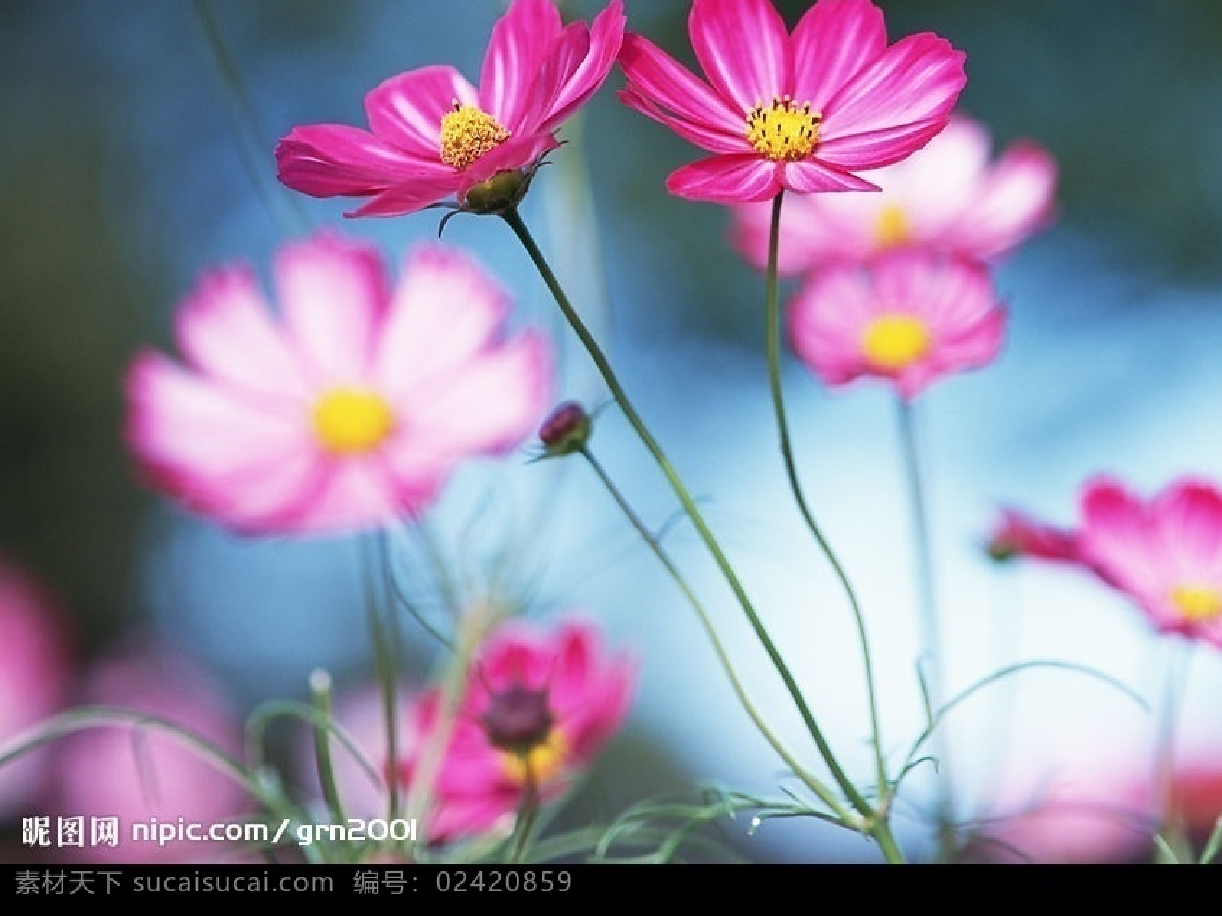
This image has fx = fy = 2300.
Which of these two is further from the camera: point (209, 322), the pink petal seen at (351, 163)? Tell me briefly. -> It would be point (209, 322).
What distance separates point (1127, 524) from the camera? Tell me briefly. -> It's 458 mm away.
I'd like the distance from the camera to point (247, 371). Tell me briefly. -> Approximately 508 mm.
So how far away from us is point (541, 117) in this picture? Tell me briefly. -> Its depth is about 388 mm.
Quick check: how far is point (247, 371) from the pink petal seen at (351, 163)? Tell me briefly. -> Roughly 125 mm.
